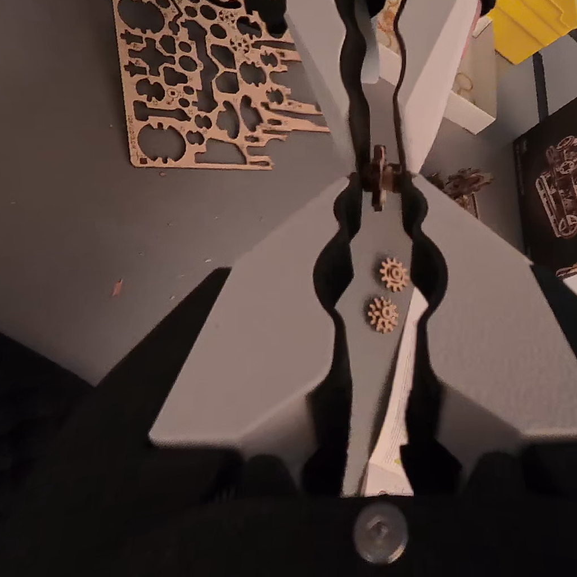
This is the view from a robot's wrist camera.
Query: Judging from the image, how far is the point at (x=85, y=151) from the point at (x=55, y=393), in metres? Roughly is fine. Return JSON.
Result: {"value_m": 0.14}
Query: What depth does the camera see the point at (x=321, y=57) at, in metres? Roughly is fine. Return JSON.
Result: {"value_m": 0.14}
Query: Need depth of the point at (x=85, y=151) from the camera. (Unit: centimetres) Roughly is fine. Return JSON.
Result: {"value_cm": 31}
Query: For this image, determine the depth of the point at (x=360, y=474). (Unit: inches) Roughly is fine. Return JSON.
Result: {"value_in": 13}
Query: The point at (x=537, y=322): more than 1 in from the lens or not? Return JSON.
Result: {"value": true}
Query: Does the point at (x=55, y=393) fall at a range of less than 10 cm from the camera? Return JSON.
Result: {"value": false}
